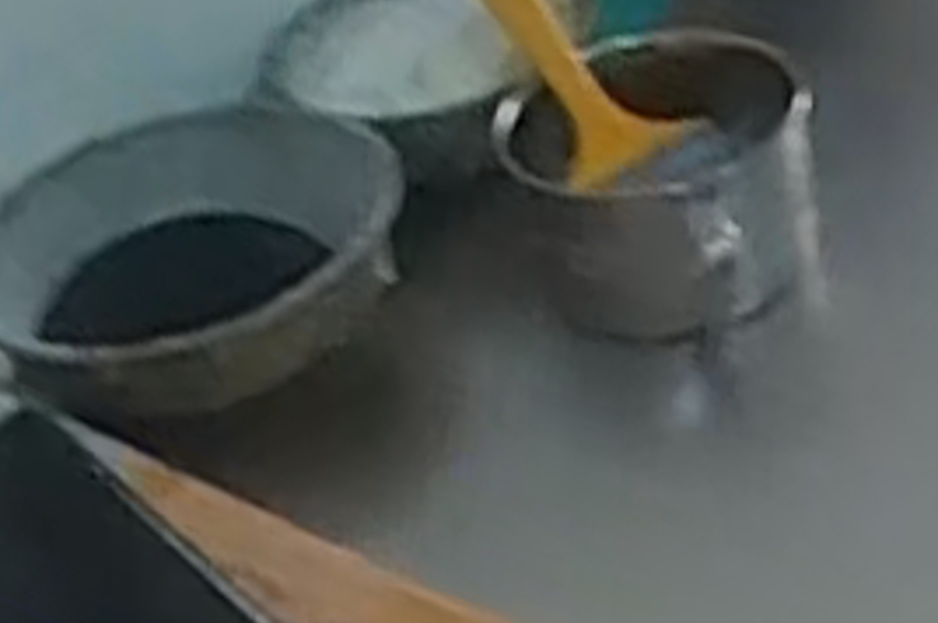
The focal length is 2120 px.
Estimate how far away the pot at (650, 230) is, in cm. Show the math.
Opposite edges: (497, 162), (813, 162)
Real size ~ 12.5 cm
Size in the image = 813 - 497 = 316 px
Depth = focal length * real size / size in the image = 2120 * 12.5 / 316 = 83.9 cm
